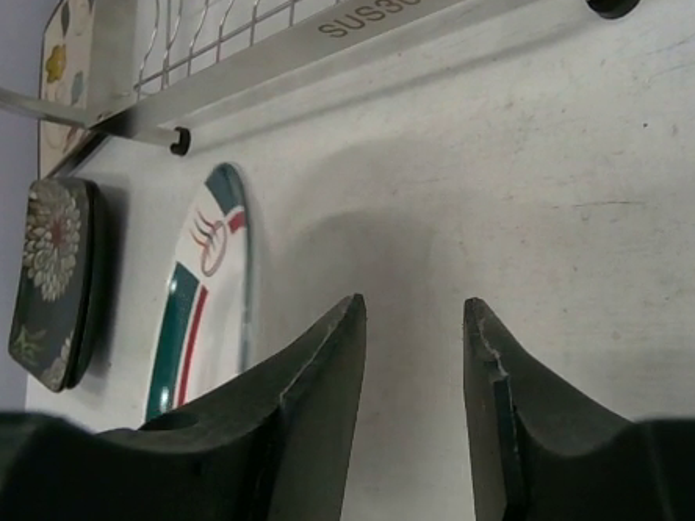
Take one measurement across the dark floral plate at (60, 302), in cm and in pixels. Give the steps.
Real size ≈ 19.5 cm
Edge pixels: (48, 388), (76, 178)
Apparent size = sqrt((76 - 48)^2 + (388 - 178)^2) = 212 px
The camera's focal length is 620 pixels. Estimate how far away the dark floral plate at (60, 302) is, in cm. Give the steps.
Distance from the camera = focal length * real size / apparent size = 620 * 19.5 / 212 = 57.0 cm
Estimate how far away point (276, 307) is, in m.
0.388
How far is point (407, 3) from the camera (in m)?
0.244
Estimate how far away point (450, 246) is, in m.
0.296
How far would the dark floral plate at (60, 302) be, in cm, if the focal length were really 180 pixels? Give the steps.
Distance from the camera = focal length * real size / apparent size = 180 * 19.5 / 212 = 16.6 cm
